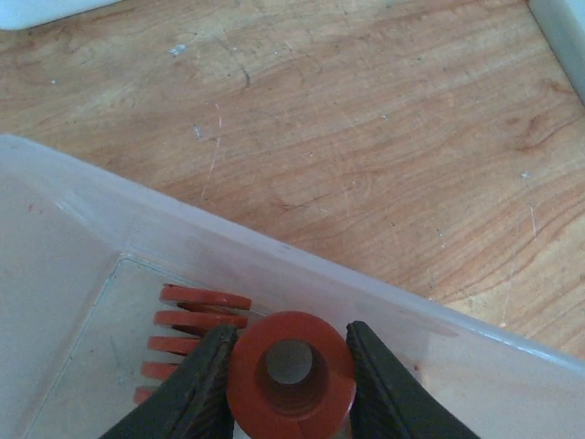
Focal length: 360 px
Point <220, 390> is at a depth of 0.076 meters.
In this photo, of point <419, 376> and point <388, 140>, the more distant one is point <388, 140>.
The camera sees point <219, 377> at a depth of 0.074 meters.
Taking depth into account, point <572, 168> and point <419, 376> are 0.129 meters apart.
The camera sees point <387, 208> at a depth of 0.155 meters.
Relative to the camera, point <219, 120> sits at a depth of 0.156 meters.
